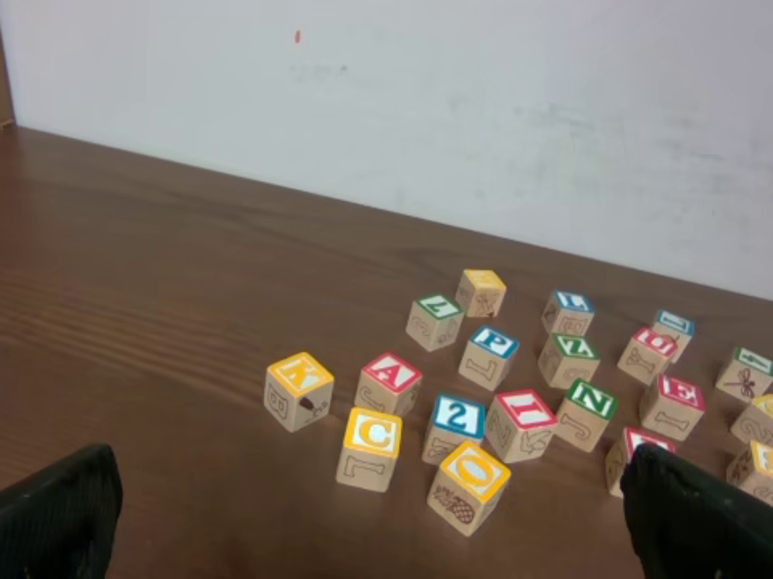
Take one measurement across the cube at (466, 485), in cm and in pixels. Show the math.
Actual size ≈ 4.1 cm
Edges: (443, 517), (490, 455)
Size in pixels = √((490 - 443)² + (517 - 455)²) = 78 px
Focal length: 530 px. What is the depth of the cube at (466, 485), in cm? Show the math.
Distance = focal length · actual size / size in pixels = 530 · 4.1 / 78 = 27.9 cm
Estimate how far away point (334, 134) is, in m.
0.591
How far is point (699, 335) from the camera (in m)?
0.499
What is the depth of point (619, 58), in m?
0.507
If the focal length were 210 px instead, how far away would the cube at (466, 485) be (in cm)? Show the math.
Distance = focal length · actual size / size in pixels = 210 · 4.1 / 78 = 11.0 cm
